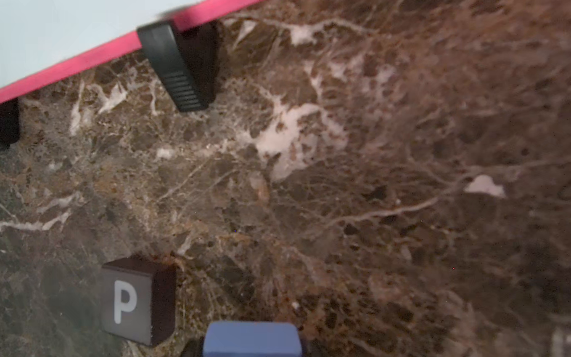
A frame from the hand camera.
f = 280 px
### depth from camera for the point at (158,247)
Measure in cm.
The point at (158,247) sits about 13 cm away.

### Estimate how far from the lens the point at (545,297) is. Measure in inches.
Estimated at 3 in.

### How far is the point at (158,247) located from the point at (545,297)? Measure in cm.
~14 cm

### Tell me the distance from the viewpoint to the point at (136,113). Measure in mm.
Its depth is about 129 mm.

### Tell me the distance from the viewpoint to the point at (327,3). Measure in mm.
104 mm.

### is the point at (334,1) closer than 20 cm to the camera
Yes

